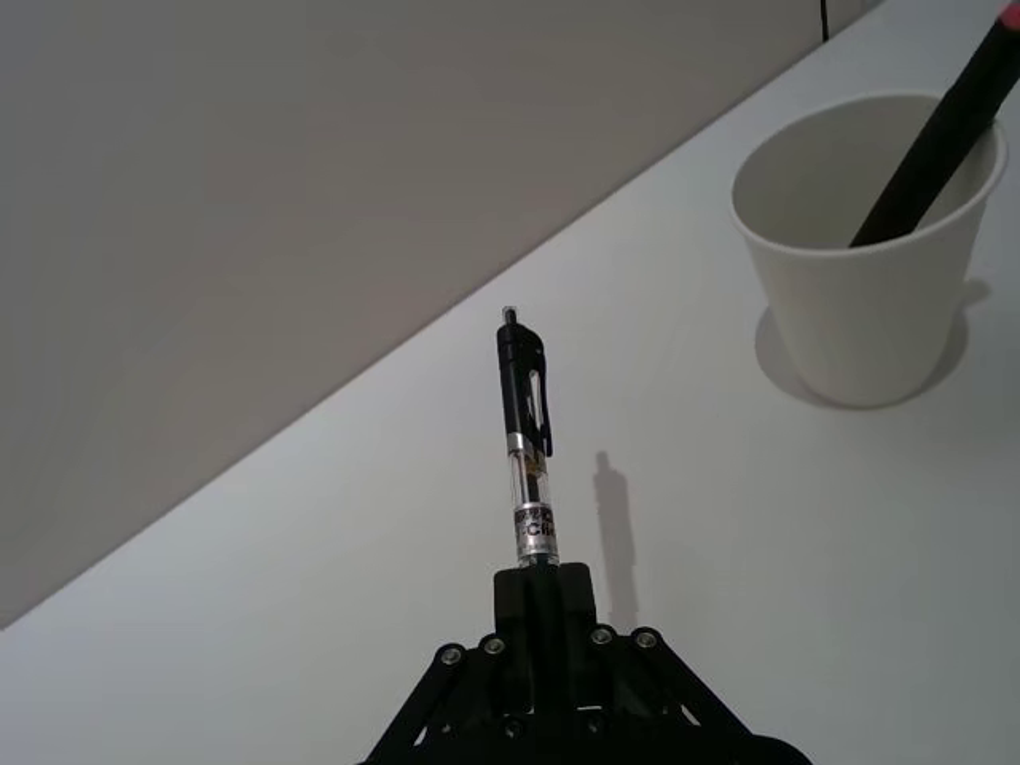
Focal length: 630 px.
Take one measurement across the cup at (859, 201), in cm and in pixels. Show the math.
True size ≈ 12.7 cm
Endpoints: (801, 377), (896, 92)
Apparent size = √((896 − 801)² + (377 − 92)²) = 300 px
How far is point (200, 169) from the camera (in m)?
0.358
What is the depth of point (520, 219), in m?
0.462
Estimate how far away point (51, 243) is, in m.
0.347
